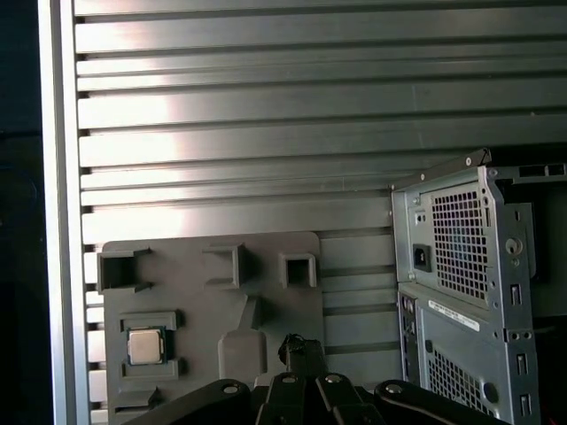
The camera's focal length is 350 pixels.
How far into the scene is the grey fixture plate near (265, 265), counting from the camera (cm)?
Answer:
Roughly 35.6 cm
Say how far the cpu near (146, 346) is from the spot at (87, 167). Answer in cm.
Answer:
Roughly 19.3 cm
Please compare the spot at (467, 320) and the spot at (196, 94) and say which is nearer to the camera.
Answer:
The spot at (467, 320)
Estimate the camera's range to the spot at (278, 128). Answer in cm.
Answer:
Roughly 36.7 cm
